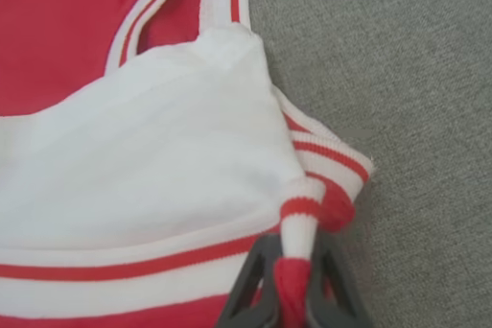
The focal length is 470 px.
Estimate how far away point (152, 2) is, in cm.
18.1
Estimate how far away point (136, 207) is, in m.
0.141
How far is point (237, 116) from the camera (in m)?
0.146
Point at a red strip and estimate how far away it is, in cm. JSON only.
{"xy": [324, 152], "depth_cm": 13.7}
